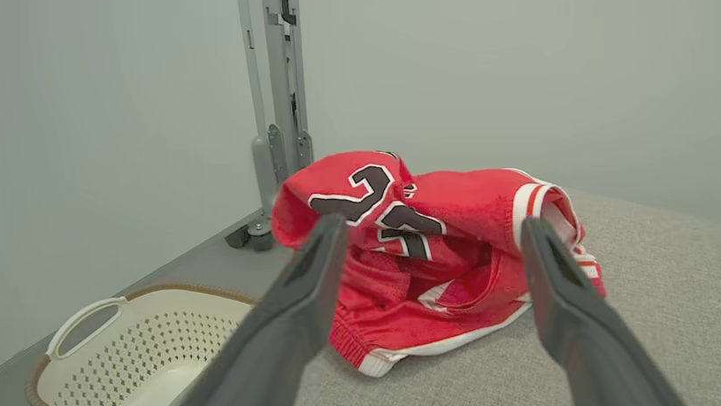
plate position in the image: plate not found
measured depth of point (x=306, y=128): 1.036 m
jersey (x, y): (x=429, y=276)
